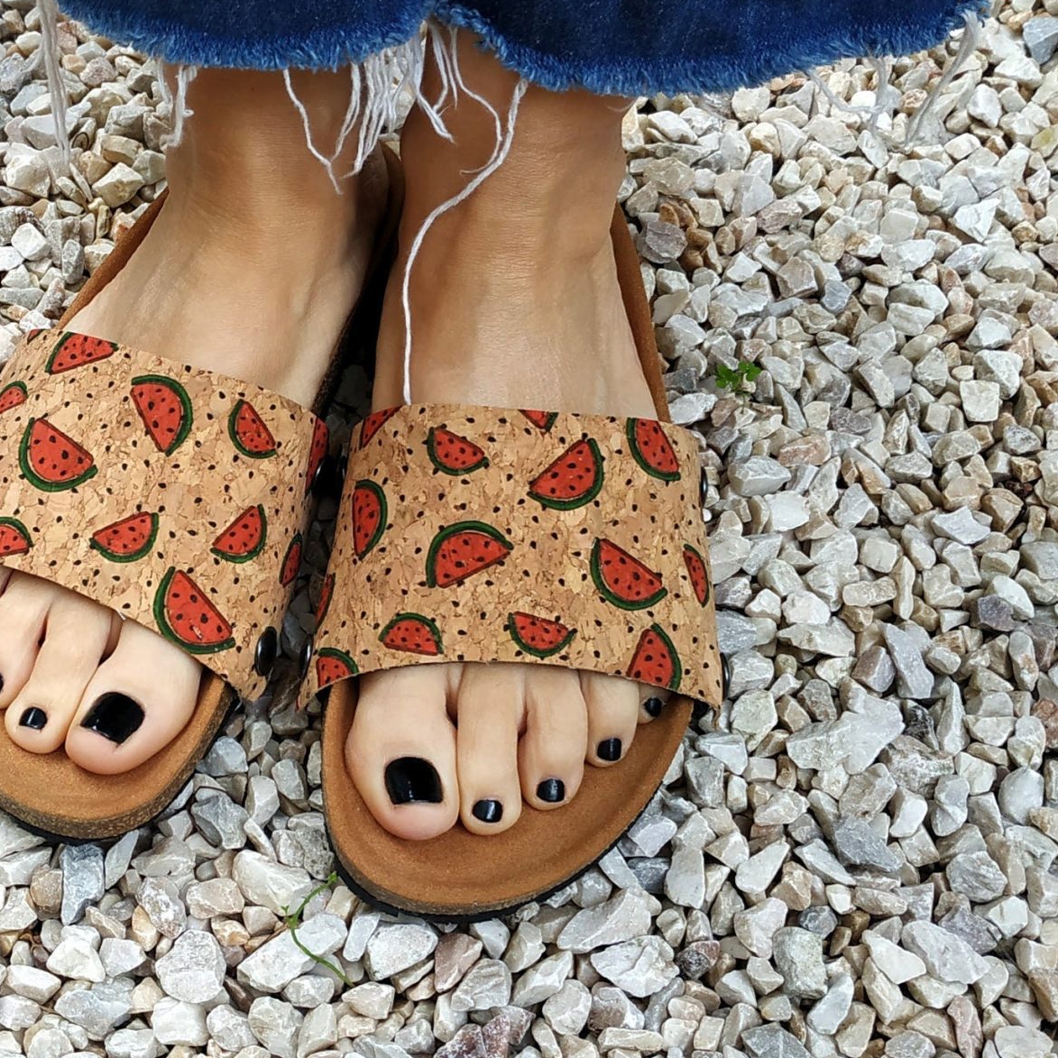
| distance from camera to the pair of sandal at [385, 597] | 615 millimetres |
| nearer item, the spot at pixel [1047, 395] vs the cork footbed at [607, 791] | the cork footbed at [607, 791] |
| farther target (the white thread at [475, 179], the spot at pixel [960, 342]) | the spot at pixel [960, 342] |
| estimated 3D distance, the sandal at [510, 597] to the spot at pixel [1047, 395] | 222 millimetres |
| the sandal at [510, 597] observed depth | 608 millimetres |
